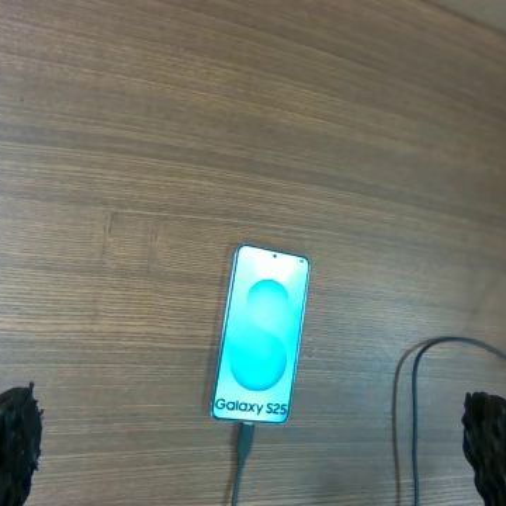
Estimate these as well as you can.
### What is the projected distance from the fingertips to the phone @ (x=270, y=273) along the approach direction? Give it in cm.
27.9 centimeters

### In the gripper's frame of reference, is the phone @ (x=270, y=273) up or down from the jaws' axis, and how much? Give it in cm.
11.7 centimeters down

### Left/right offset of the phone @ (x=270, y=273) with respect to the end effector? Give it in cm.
0.8 centimeters right

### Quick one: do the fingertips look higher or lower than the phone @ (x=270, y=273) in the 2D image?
lower

